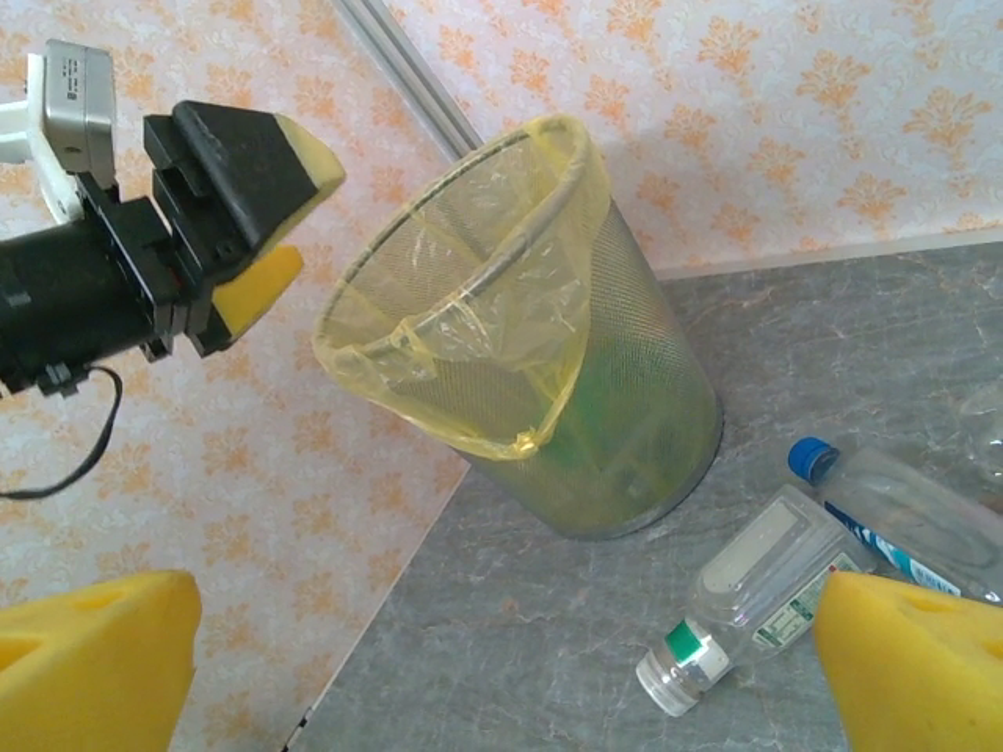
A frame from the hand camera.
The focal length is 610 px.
1. When you look at this photo, can you tell me which of the two, the blue-labelled bottle located at (942,539) or the blue cap located at (809,461), is positioned farther away from the camera that took it?
The blue cap.
2. Edge to edge, how wide is the blue cap located at (809,461)? Report lengths in centimeters.
~3 centimeters.
